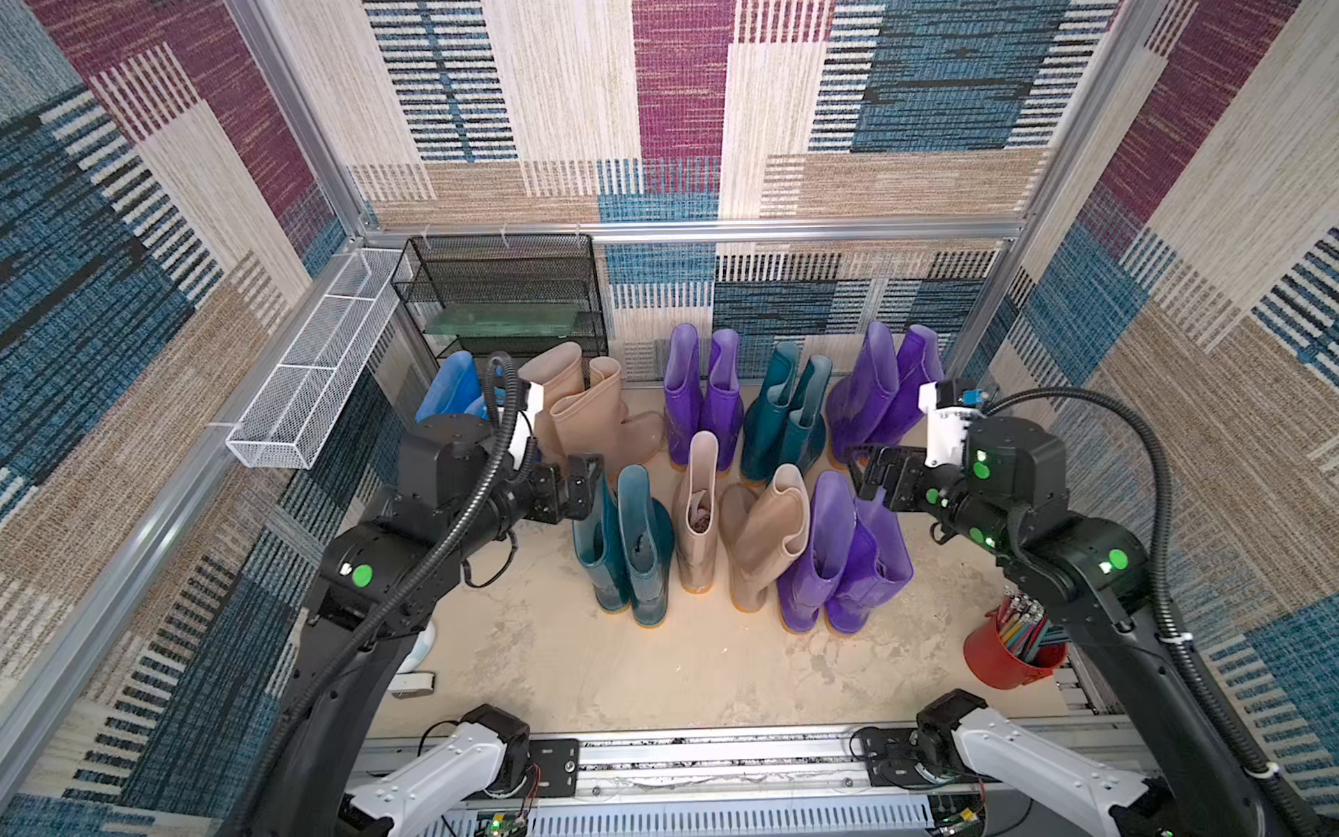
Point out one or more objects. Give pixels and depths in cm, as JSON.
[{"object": "teal boot at back", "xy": [766, 411], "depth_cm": 85.0}, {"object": "white wire mesh basket", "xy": [296, 407], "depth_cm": 73.5}]
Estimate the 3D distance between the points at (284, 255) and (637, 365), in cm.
67.0
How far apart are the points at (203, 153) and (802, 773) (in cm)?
111.9
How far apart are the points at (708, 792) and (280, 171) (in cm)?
108.6
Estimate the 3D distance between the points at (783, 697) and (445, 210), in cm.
99.3
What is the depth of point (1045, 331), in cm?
94.4
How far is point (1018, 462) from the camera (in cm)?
43.3
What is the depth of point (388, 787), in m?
0.500
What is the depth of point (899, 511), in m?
0.564
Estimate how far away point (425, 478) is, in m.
0.399
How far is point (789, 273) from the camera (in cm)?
106.1
